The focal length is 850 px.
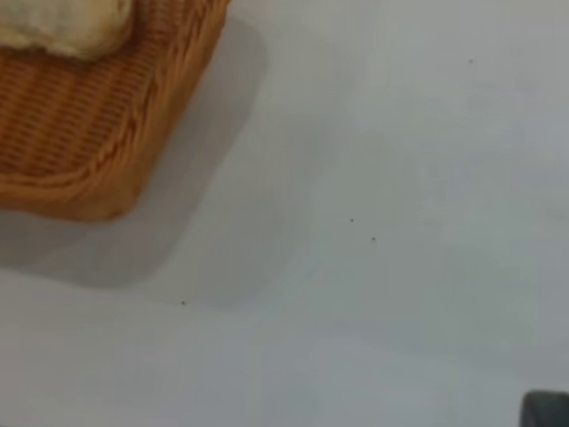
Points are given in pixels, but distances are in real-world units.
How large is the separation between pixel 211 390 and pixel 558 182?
8.91 inches

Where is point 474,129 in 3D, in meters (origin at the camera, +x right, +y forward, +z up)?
(0.113, 0.500, 0.050)

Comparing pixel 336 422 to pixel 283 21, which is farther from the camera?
pixel 283 21

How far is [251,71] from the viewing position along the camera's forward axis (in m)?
0.530

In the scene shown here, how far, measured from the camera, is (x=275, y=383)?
430 mm

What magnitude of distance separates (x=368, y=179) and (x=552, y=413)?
1.238ft

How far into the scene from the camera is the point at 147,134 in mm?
428

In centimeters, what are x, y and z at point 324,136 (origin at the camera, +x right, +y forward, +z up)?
(2.4, 50.4, 4.6)

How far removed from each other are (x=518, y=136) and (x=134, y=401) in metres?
0.263

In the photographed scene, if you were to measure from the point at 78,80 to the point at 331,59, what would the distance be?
0.154 m

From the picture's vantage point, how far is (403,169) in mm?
489

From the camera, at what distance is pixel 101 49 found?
1.697 feet

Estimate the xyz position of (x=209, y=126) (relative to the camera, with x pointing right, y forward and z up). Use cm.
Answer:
(-4.4, 51.1, 5.2)

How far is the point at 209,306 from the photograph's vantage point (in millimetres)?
453

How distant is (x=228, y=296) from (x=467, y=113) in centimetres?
18.2

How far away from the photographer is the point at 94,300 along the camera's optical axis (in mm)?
459

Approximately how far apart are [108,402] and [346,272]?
140 millimetres

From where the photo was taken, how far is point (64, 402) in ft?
1.416

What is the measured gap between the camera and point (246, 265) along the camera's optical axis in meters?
0.464
